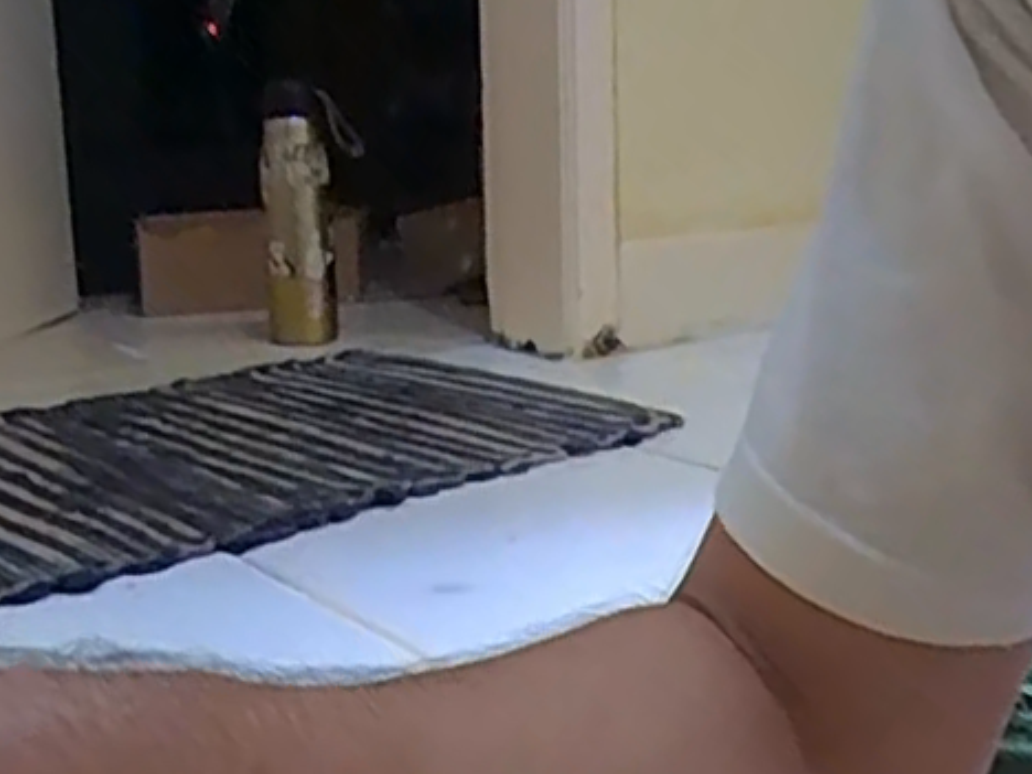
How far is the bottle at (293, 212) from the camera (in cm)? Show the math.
Opposite edges: (288, 78), (303, 345)
Real span ≈ 25.8 cm
Span in the image = √((303 - 288)² + (345 - 78)²) = 267 px
Focal length ≈ 1310 px
Distance from the camera = focal length · real span / span in the image = 1310 · 25.8 / 267 = 126.6 cm
